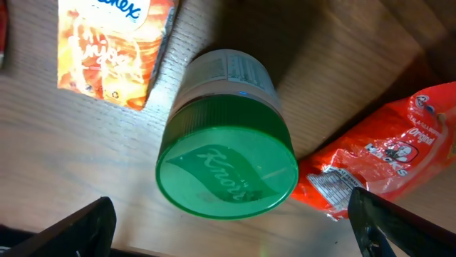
The green-lidded jar at (226, 173): offset from the fingertips, in the hand frame?
The TCP reaches the green-lidded jar at (226, 173) after a tool-frame translation of 1mm right, 9mm up and 14mm forward.
